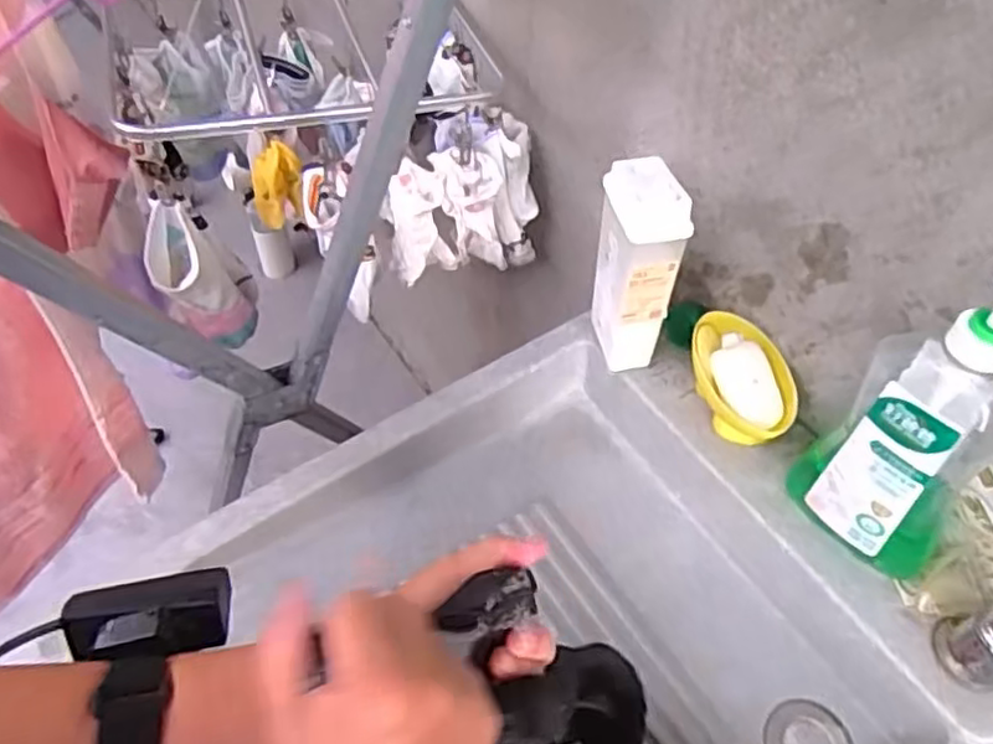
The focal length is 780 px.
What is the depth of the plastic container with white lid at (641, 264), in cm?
65.0
